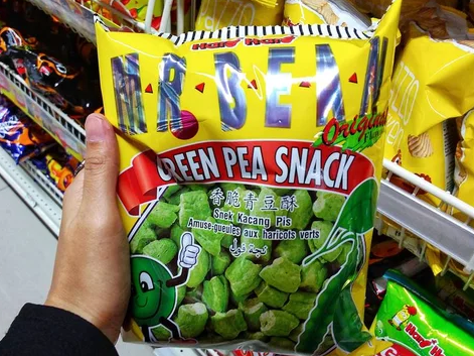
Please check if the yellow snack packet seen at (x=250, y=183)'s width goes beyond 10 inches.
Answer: no
